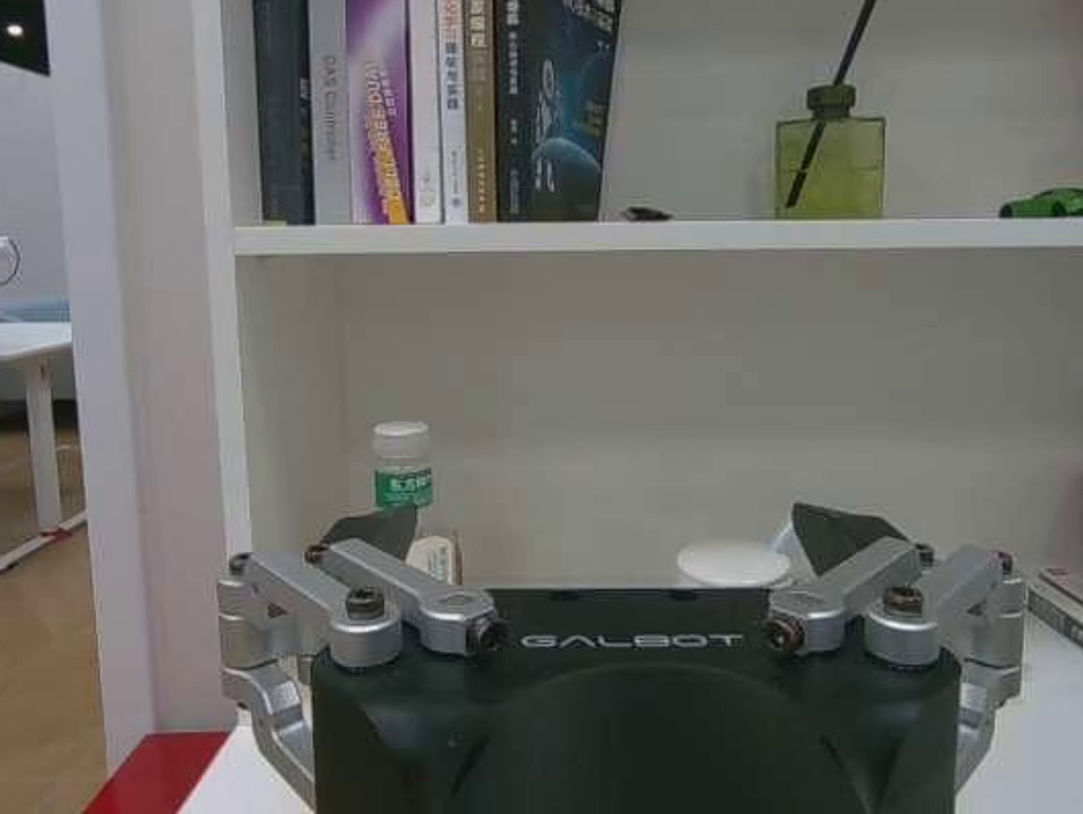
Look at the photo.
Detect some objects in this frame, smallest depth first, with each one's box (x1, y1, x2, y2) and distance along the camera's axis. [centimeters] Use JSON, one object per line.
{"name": "white round lid", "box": [372, 421, 431, 460], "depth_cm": 53.6}
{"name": "white round lid", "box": [676, 540, 791, 587], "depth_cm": 59.0}
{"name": "green glass diffuser bottle", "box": [776, 84, 885, 219], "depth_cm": 69.3}

